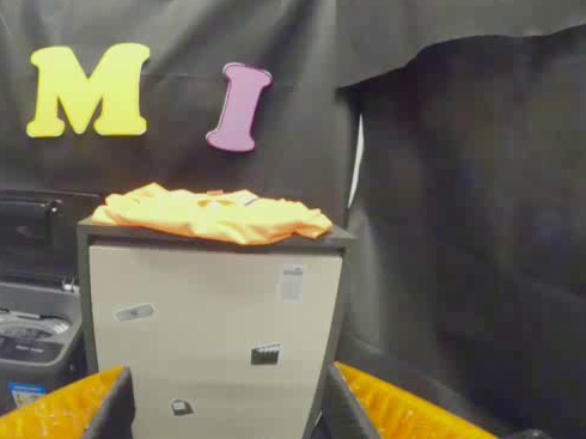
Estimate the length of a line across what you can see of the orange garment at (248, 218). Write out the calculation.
Real size ≈ 32.4 cm
Edge pixels: (103, 202), (332, 228)
Apparent size = √((332 - 103)² + (228 - 202)²) = 230 px
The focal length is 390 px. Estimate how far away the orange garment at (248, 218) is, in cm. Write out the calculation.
Depth = focal length × real size / apparent size = 390 × 32.4 / 230 = 54.9 cm
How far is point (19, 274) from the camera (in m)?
0.752
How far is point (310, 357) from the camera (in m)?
0.563
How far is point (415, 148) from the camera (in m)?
0.798
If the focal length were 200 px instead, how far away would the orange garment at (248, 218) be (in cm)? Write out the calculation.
Depth = focal length × real size / apparent size = 200 × 32.4 / 230 = 28.2 cm
